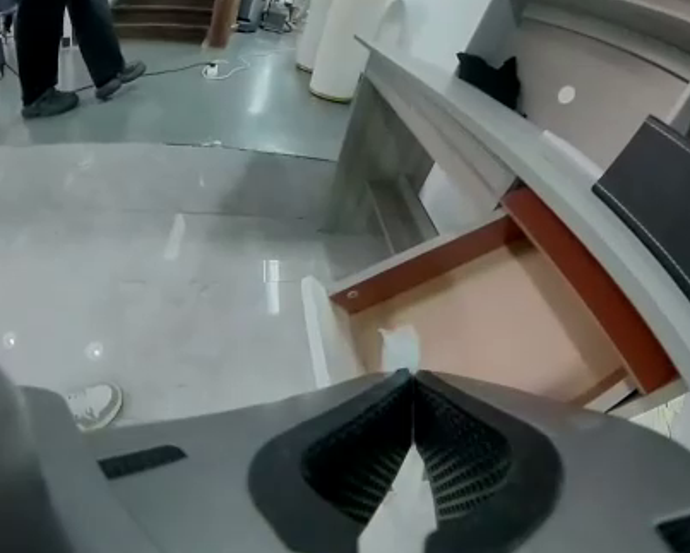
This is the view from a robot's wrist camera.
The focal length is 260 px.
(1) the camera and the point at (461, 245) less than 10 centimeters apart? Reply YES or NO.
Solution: NO.
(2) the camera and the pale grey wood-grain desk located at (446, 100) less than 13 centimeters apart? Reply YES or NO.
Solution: NO.
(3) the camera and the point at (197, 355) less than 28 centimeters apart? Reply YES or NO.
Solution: NO.
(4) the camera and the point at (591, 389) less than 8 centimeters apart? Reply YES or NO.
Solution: NO.
